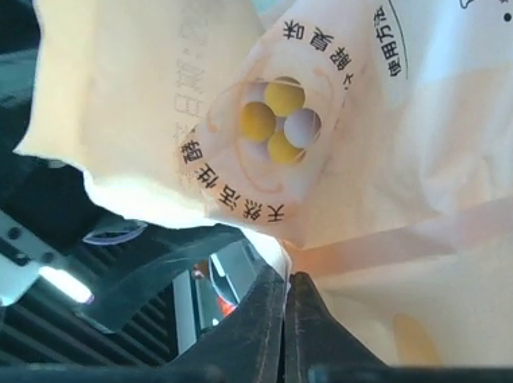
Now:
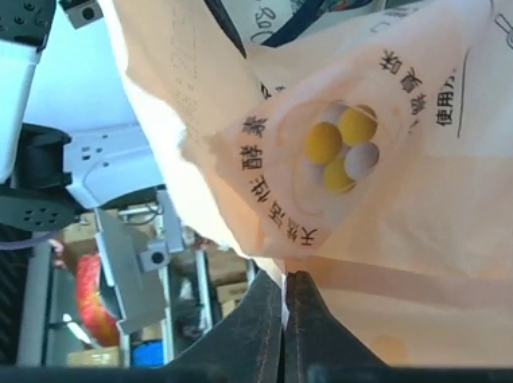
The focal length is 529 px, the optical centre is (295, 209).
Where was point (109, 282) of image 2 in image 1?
[221, 273]
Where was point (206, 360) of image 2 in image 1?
on the gripper
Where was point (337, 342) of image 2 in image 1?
on the gripper
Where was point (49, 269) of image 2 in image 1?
[190, 281]
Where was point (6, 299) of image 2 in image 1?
[159, 313]
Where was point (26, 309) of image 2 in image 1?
[178, 320]
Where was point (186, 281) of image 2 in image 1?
hidden
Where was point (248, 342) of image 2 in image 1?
on the gripper
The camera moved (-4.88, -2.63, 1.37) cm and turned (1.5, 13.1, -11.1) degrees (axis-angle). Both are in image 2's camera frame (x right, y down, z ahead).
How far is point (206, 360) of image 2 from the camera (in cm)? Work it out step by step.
In image 1: it moves with the camera, so can't triangulate
Depth by eye ≈ 7.9 cm
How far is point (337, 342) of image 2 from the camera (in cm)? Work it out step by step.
In image 1: it moves with the camera, so can't triangulate
Depth by eye ≈ 8.9 cm
